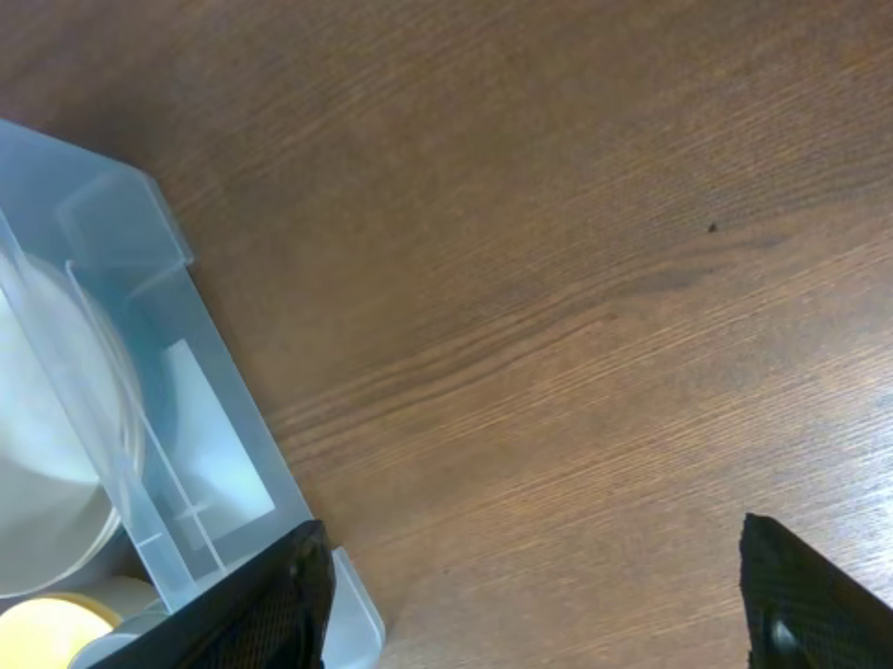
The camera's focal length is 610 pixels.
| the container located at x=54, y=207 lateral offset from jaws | 231 mm to the left |
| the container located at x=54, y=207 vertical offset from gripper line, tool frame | 6 mm up |
